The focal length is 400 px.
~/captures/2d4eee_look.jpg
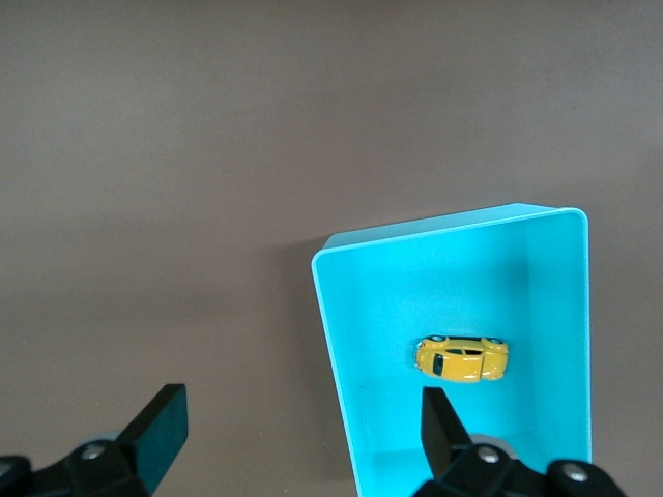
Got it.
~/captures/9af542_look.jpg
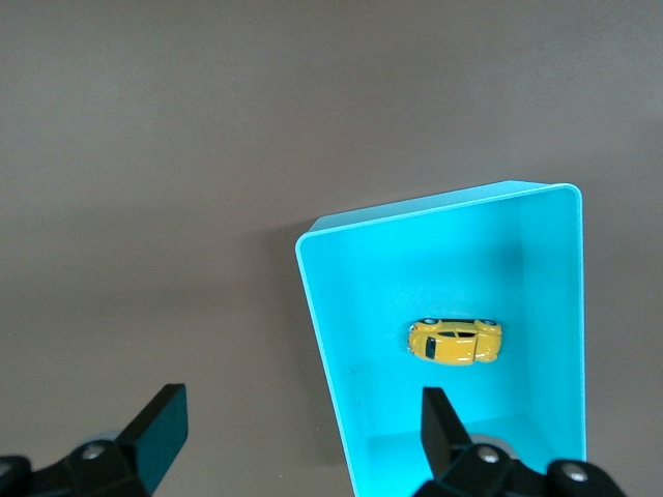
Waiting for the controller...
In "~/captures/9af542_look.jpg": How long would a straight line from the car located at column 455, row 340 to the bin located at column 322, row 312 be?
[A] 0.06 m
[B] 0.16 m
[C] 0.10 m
B
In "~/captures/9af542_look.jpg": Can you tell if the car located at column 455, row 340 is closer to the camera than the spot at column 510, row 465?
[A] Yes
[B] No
B
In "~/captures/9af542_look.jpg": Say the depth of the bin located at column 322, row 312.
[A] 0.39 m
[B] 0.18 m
A
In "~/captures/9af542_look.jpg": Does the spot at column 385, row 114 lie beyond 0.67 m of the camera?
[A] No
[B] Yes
A
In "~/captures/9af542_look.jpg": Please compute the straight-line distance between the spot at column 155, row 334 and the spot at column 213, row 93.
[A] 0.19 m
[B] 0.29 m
B
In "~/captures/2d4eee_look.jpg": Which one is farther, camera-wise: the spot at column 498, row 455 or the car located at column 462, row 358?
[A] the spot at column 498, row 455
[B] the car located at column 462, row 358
B
